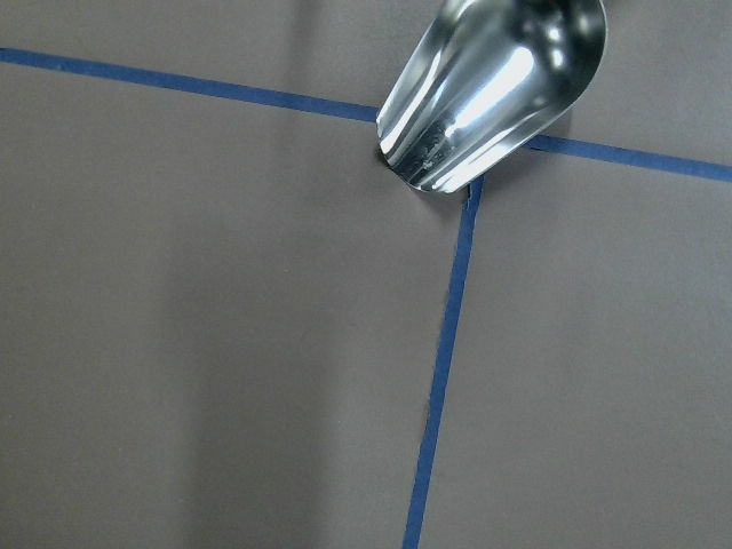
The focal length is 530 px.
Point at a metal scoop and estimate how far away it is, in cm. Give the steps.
Location: (493, 81)
Endpoints: (419, 40), (553, 122)
Apparent span = sqrt((553 - 419)**2 + (122 - 40)**2) = 157 px
Real span ~ 9.5 cm
Distance = focal length * real span / apparent span = 530 * 9.5 / 157 = 32.1 cm
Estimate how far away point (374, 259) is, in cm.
35.2
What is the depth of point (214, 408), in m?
0.36
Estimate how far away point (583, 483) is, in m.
0.35
